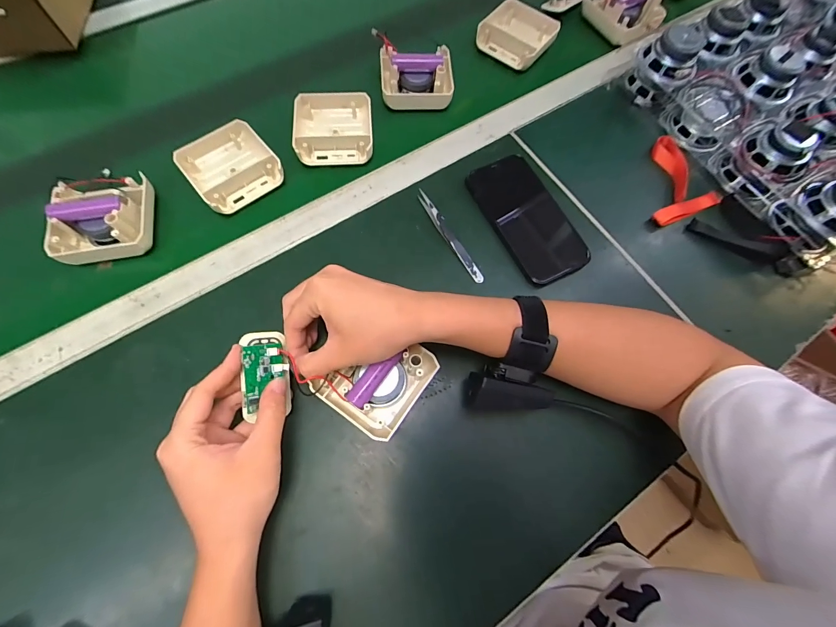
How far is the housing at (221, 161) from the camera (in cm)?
41.0
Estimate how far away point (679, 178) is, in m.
0.427
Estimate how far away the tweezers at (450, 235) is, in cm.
39.5
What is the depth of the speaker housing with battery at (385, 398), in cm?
32.7
